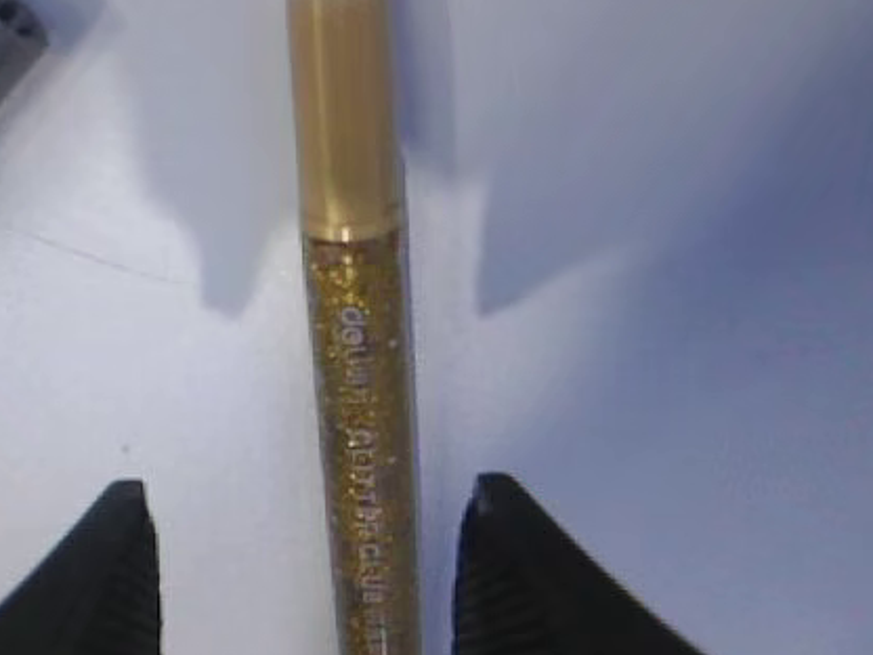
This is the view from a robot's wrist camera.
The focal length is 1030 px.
How far does the hand need to go straight ahead to be even with the gold glue pen (inches)?
1.1 inches ahead.
Is the gold glue pen left or right of the gripper, and by how much (inches)?
0.3 inches right.
